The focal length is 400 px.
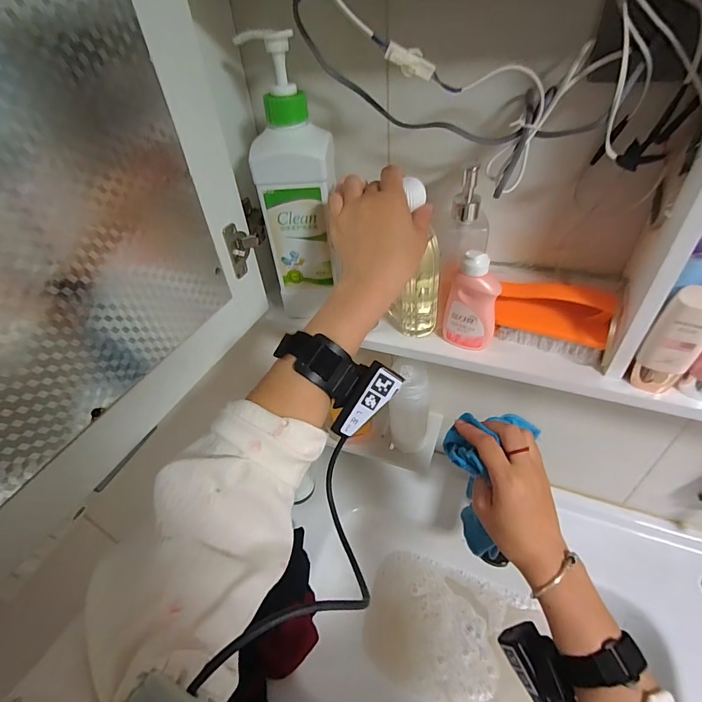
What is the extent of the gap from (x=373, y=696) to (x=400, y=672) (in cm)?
5.3

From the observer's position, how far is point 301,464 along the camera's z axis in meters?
0.307

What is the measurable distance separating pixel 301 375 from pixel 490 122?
0.304m

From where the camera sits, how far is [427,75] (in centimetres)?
31.8

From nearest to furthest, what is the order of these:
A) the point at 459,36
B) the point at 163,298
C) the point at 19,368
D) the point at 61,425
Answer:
the point at 19,368 < the point at 61,425 < the point at 459,36 < the point at 163,298

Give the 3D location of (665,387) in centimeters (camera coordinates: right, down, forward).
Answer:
(30.3, 3.5, 38.8)

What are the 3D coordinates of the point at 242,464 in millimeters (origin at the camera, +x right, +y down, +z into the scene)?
(-77, 80, 286)

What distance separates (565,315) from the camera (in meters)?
0.424

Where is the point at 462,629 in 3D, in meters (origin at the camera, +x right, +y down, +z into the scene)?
(0.187, 0.469, 0.678)

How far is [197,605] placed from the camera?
0.227m

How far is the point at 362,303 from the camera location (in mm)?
332

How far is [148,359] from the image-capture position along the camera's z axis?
0.376 metres

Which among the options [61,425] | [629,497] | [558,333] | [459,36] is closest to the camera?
[61,425]

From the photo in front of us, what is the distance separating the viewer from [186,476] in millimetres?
273

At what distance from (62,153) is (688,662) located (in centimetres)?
116.3

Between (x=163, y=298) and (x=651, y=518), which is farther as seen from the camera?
(x=651, y=518)

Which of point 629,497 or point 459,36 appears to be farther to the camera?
point 629,497

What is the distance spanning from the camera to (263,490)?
0.954 feet

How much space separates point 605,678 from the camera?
0.303 meters

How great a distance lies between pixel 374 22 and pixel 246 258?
10.25 inches

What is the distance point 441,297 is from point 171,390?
0.992 ft

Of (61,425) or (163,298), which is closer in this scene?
(61,425)

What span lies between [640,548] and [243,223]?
785 millimetres
